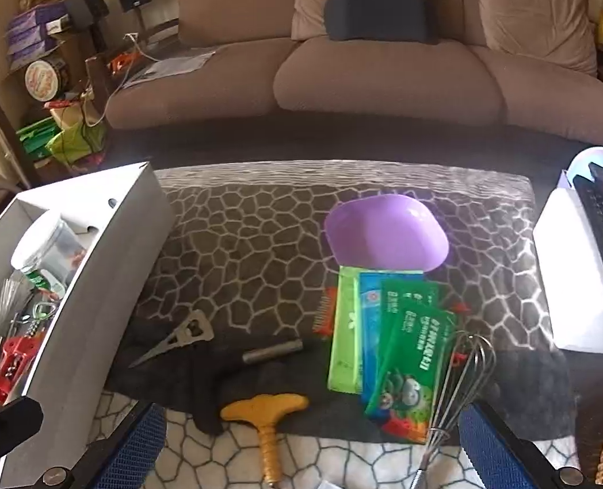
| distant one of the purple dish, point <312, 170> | point <312, 170> |
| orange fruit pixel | No orange fruit in this image. |
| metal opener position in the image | <177, 337> |
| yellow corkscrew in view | Y. |
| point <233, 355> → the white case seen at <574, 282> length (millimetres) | 338 |
